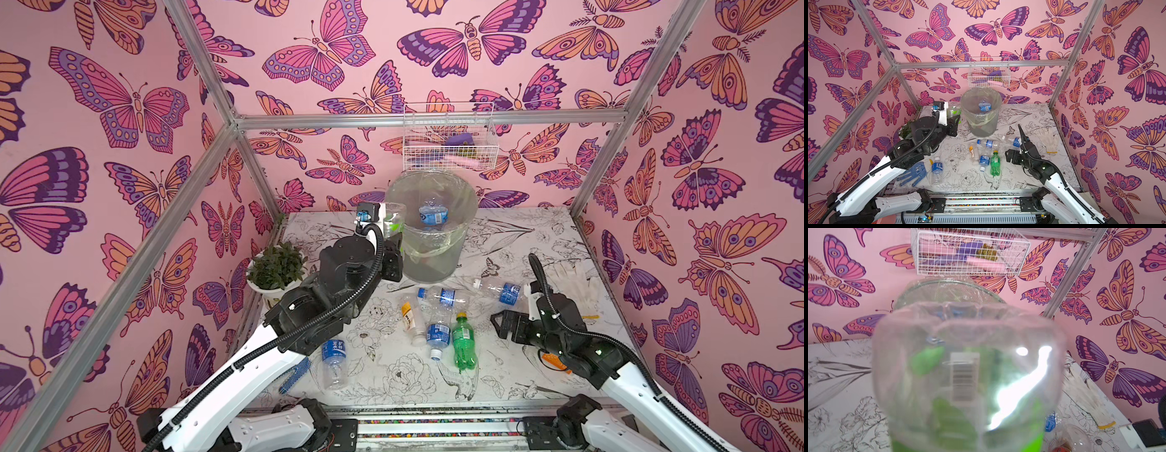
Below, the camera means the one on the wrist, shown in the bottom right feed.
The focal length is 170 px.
Need the farther of pixel x=1126, y=239 and pixel x=828, y=289 from the camera.
A: pixel x=1126, y=239
B: pixel x=828, y=289

A: pixel x=1126, y=239

Pixel x=1126, y=239 from pixel x=963, y=258, distance?
A: 0.598 m
B: 1.181 m

A: 0.598 m

how far between pixel x=828, y=289 and pixel x=847, y=409
A: 0.323 m
B: 0.539 m

A: 0.323 m

